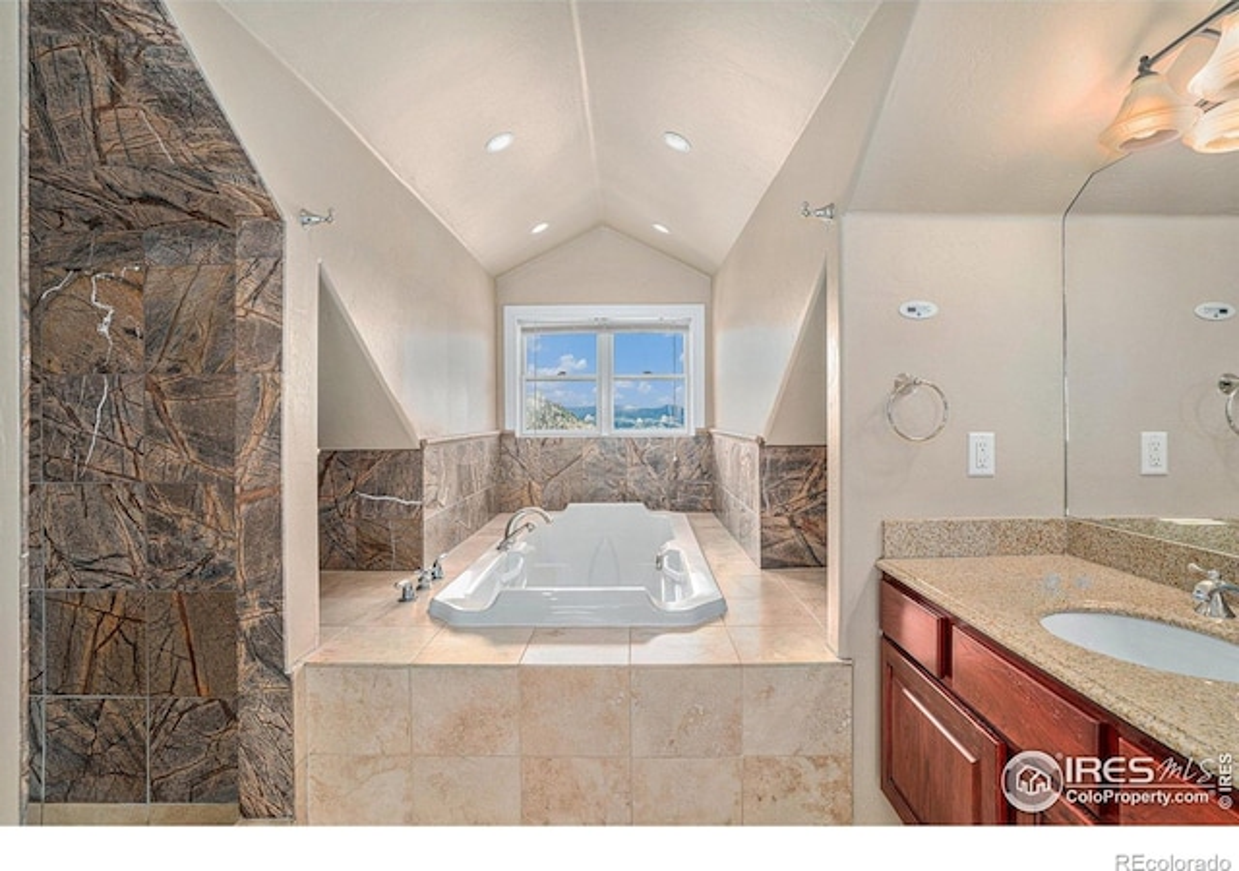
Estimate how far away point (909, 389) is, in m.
1.740
